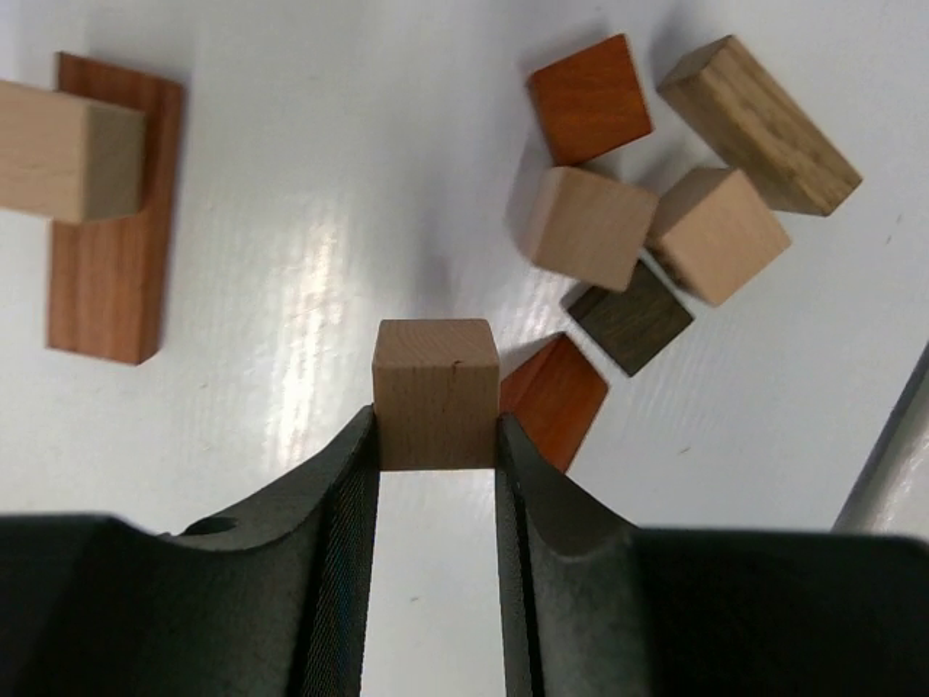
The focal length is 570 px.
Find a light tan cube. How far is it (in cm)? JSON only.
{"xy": [433, 389], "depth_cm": 12.8}
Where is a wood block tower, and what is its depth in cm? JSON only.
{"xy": [109, 218], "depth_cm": 15.3}
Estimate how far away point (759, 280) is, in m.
0.201
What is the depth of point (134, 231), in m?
0.171
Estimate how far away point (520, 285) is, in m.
0.197
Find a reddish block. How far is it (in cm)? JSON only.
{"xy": [555, 400], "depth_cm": 19.1}
